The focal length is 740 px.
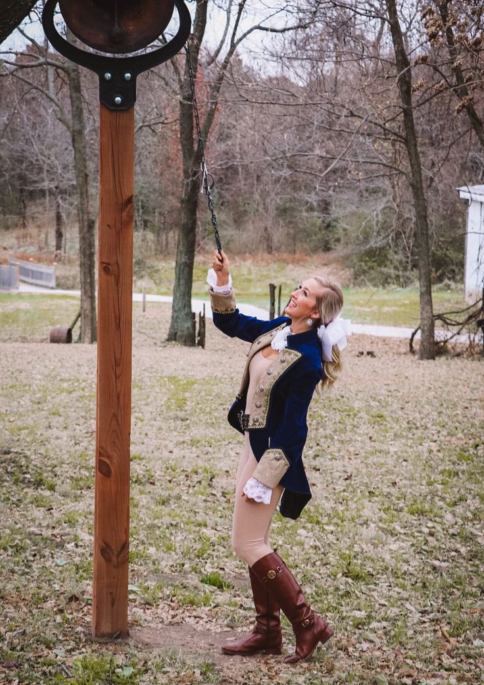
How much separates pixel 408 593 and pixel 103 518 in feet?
7.84

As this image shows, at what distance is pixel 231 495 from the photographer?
686 cm

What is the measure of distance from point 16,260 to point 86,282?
1813 cm

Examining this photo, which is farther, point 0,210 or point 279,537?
point 0,210

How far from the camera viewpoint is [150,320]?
22109 millimetres

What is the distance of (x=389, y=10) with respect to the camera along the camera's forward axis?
1372 cm

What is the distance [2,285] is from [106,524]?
29.3 metres

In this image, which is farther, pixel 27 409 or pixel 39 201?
pixel 39 201

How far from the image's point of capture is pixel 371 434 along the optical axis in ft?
30.2

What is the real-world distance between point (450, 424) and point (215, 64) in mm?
10638

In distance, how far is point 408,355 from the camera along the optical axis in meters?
16.8

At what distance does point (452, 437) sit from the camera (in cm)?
905

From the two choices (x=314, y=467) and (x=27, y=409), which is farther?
(x=27, y=409)

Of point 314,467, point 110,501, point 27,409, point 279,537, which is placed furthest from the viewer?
point 27,409

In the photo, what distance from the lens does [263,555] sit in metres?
3.65

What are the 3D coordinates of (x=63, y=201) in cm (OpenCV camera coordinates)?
(-1032, -817, 4250)

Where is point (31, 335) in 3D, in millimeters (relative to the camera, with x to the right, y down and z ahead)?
(-5833, -183, 20422)

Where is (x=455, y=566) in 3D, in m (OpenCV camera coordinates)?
(1.57, 1.65, 5.42)

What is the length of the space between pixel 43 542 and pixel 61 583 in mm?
732

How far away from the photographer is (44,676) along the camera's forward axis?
338 cm

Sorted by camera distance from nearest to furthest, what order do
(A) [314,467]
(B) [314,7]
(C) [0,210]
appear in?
1. (A) [314,467]
2. (B) [314,7]
3. (C) [0,210]

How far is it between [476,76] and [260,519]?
907 cm

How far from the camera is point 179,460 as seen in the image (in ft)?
25.5
